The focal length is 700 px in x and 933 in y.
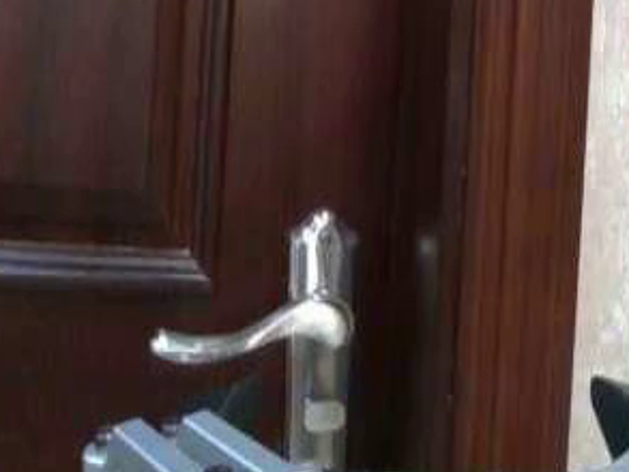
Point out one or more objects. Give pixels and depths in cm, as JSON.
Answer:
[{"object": "silver lever handle", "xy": [256, 329], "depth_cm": 40.0}]

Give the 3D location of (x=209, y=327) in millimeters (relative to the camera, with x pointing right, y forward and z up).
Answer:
(-62, 443, -40)

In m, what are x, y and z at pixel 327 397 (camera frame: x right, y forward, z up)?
(0.010, 0.434, -0.073)

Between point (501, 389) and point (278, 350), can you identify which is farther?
point (278, 350)

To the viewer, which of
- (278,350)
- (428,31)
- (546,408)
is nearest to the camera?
(546,408)

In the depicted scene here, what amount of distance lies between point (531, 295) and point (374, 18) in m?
0.176

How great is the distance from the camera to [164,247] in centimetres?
43.9

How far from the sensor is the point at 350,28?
44.7cm

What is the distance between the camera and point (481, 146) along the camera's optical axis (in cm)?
35.8

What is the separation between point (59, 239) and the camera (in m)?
0.430

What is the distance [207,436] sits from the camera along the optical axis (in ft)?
0.496

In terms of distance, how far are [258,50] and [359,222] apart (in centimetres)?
10.4

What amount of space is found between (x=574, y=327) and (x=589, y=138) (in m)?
0.081

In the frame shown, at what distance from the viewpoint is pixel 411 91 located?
42.5cm

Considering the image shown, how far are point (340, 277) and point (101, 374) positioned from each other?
0.481 feet

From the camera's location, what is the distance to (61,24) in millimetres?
422

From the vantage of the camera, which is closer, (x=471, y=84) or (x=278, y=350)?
(x=471, y=84)

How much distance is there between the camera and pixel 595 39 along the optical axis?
1.223ft
